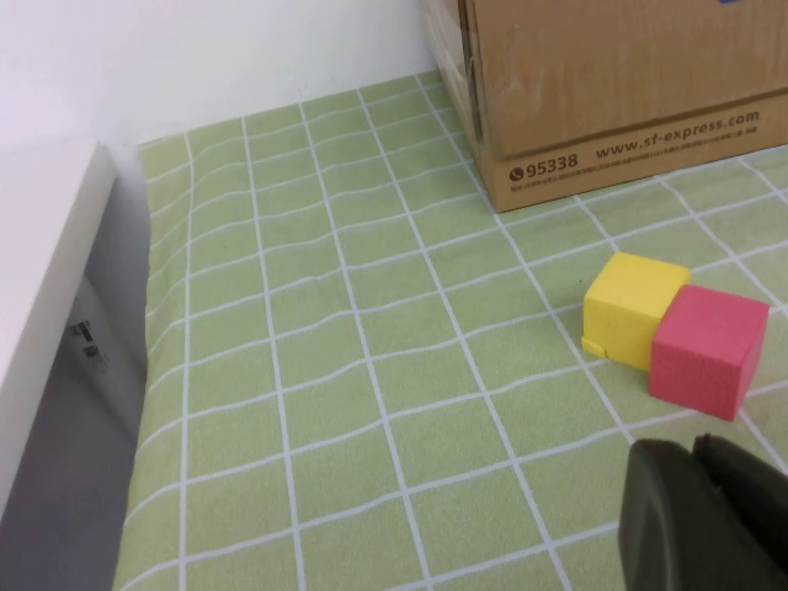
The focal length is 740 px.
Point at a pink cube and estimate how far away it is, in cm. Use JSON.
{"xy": [707, 345], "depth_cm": 30.3}
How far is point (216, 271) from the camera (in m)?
0.46
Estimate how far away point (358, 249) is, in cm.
45.4
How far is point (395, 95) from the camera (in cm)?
60.1
